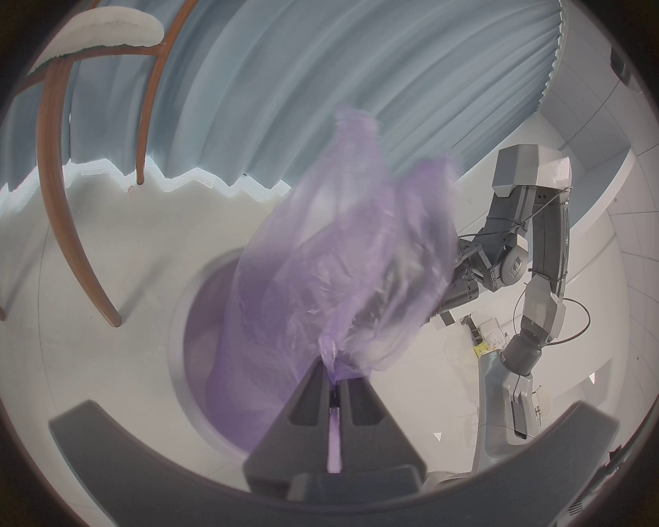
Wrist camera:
The z-distance from the camera to the spot at pixel (191, 299) is 13.0 in.
Relative to the camera, the spot at pixel (281, 172) sits at a depth of 25.6 in.
The scene depth at the spot at pixel (218, 192) is 21.5 in.
